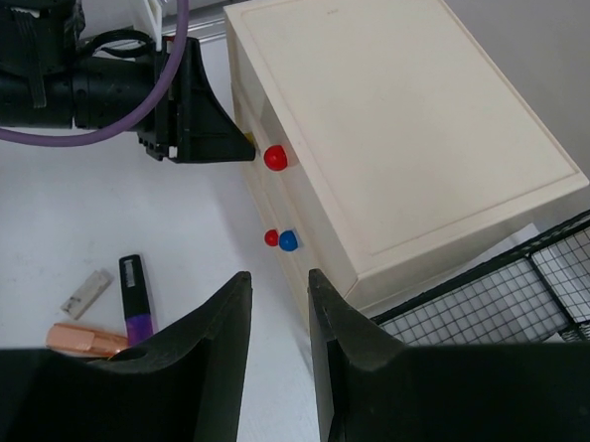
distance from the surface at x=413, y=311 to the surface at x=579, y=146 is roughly 26.6 cm
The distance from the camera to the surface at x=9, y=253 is 44.8 cm.
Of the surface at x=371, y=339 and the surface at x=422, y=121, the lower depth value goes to the surface at x=371, y=339.
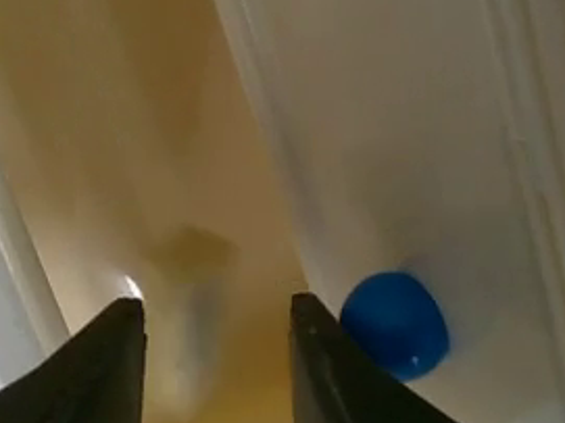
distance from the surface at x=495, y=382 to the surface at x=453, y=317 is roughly 1.2 cm
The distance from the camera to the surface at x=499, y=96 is 9.6 cm.
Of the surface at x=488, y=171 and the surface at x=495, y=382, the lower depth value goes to the surface at x=488, y=171.
